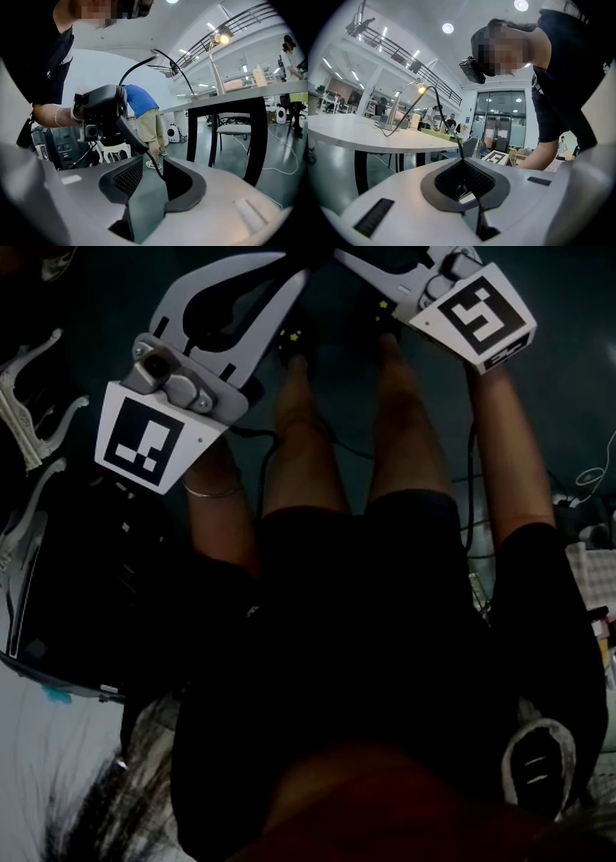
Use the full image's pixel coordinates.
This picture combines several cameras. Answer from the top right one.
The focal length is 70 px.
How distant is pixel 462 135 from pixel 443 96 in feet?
9.15

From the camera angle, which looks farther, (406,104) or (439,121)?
(439,121)

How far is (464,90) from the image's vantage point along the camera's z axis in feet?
19.59

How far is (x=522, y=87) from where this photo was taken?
3.65 m

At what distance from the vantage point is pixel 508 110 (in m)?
4.13

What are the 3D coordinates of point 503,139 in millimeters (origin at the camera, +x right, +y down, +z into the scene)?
(2458, 996, 3901)

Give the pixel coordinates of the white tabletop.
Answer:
(418, 141)

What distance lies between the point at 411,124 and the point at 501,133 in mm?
4512

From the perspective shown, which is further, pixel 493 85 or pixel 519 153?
pixel 493 85

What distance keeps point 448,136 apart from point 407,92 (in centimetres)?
372.1

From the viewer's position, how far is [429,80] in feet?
11.23

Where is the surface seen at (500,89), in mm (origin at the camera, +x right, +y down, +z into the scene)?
(2724, -2343, 4507)

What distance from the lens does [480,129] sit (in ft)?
15.74

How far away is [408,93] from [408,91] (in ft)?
1.13

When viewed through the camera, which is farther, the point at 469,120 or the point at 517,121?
the point at 469,120

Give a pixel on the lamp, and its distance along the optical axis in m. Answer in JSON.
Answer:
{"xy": [420, 89], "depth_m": 0.511}

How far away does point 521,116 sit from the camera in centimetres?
365.6

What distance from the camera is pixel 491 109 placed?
4719 millimetres

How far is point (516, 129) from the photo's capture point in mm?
3687
